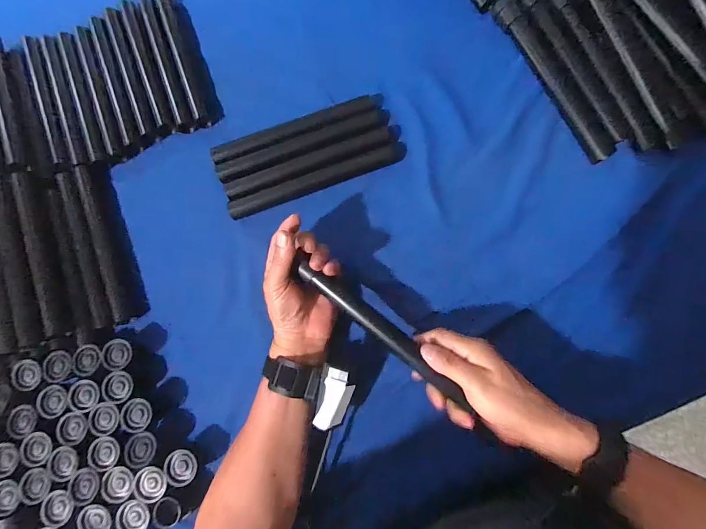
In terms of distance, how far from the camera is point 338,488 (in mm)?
406

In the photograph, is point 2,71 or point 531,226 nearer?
point 531,226

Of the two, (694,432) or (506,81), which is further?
(694,432)

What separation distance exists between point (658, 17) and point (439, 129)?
0.29m

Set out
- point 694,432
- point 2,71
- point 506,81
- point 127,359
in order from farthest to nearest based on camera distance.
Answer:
point 694,432
point 2,71
point 506,81
point 127,359

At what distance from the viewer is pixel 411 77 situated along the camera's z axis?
1.582 feet

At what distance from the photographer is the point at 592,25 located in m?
0.43

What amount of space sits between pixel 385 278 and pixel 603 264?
0.836ft

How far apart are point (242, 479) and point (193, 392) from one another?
0.420 ft

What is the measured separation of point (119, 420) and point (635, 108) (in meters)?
0.71

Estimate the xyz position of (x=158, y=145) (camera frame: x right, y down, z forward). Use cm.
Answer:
(-27.1, -16.5, 47.5)

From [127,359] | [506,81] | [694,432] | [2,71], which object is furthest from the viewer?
[694,432]

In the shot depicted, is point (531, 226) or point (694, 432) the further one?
point (694, 432)

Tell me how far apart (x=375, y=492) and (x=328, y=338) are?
0.665 ft

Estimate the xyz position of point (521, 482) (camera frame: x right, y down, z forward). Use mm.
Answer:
(186, 241, 378)

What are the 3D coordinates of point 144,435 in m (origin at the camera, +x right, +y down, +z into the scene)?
(-0.227, 0.186, 0.372)

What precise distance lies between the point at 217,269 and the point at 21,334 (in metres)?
0.23

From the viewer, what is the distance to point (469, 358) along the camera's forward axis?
326mm

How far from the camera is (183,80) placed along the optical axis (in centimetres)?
48.2

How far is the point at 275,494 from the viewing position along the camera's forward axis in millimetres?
335

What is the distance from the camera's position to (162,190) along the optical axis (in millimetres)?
467

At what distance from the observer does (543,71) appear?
0.45 meters

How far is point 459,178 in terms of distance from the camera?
432mm
